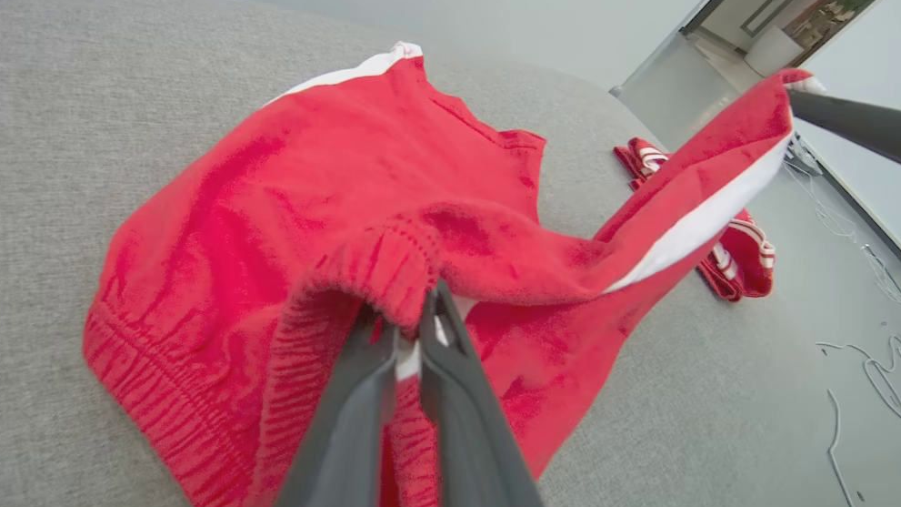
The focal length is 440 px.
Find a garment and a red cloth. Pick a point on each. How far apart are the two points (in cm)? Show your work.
Garment: at (359, 196), depth ≈ 23.2 cm
Red cloth: at (735, 268), depth ≈ 38.9 cm
Gap across the image ≈ 32.6 cm
Depth gap = 38.9 − 23.2 = 15.7 cm
Distance = √(gap across the image² + depth gap²) = √(32.6² + 15.7²) = 36.2 cm
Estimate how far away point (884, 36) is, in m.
2.638
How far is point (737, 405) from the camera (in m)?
0.325
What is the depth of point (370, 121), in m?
0.276
